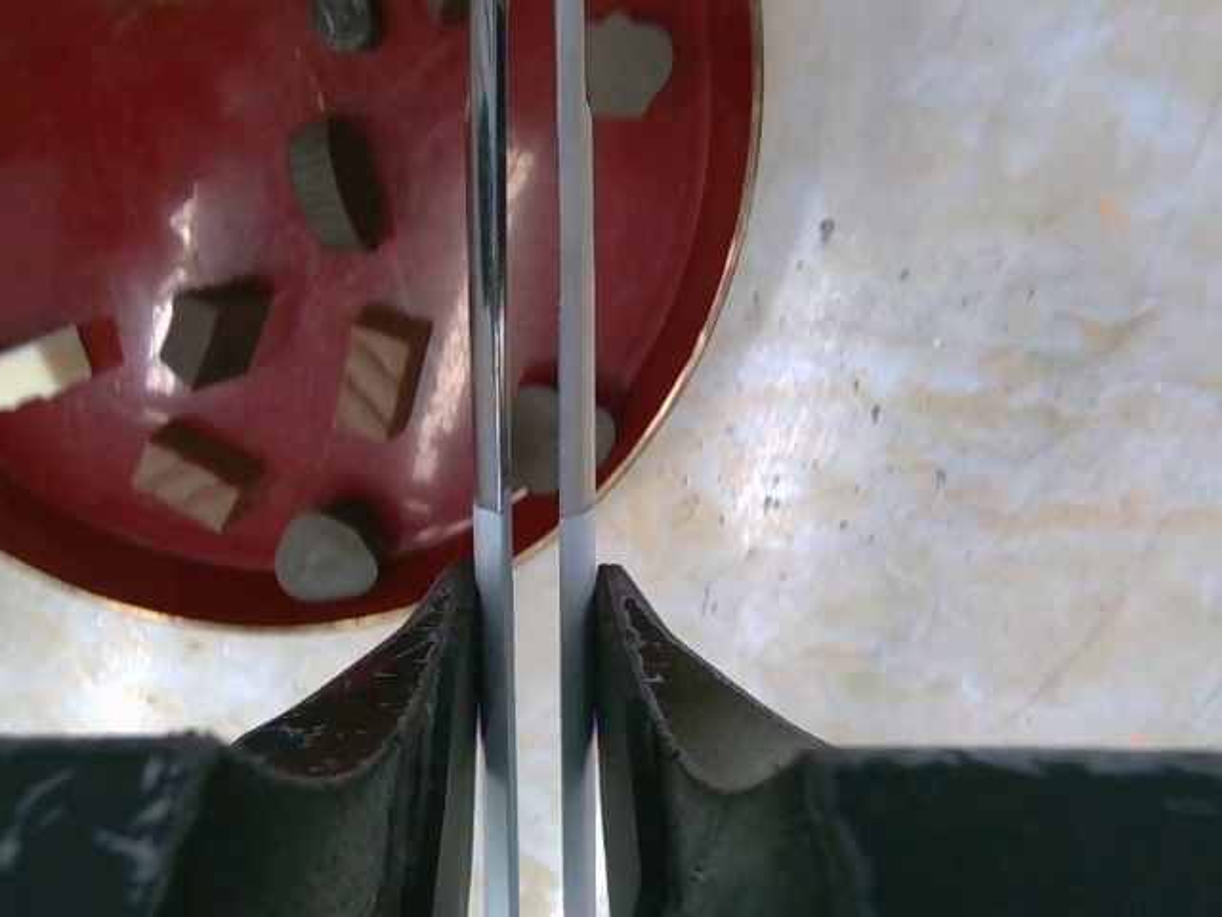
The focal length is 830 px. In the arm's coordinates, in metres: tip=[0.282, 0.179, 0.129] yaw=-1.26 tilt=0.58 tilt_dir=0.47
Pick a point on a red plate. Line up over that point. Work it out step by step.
Red plate: at (123, 209)
Going straight down, the gripper lands at: (582, 443)
Gap right in the image ~ -0.139 m
Gap up in the image ~ 0.064 m
Image right, in the arm's axes = (cos(yaw), sin(yaw)) = (cos(-1.26), sin(-1.26)) = (0.306, -0.952)
Image up, in the arm's axes = (-sin(yaw), cos(yaw)) = (0.952, 0.306)
Move = gap right * image right + gap up * image up = -0.139 * (0.306, -0.952) + 0.064 * (0.952, 0.306) = (0.018, 0.152) m
Goal = tip + move = (0.282, 0.179) + (0.018, 0.152) = (0.300, 0.331) m
Length of the move = sqrt(0.018**2 + 0.152**2) = 0.153 m
Lined up to begin with (within 0.02 m)? 0.153 >= 0.02, so no
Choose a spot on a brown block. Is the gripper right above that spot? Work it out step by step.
Brown block: at (197, 472)
Going straight down, the gripper lands at: (582, 443)
Gap right in the image ~ -0.121 m
Gap up in the image ~ -0.016 m
Image right, in the arm's axes = (cos(yaw), sin(yaw)) = (cos(-1.26), sin(-1.26)) = (0.306, -0.952)
Image up, in the arm's axes = (-sin(yaw), cos(yaw)) = (0.952, 0.306)
Move = gap right * image right + gap up * image up = -0.121 * (0.306, -0.952) + (-0.016) * (0.952, 0.306) = (-0.052, 0.110) m
Goal = tip + move = (0.282, 0.179) + (-0.052, 0.110) = (0.230, 0.289) m
Length of the move = sqrt((-0.052)**2 + 0.110**2) = 0.122 m
Lined up (within 0.02 m)? 0.122 >= 0.02, so no
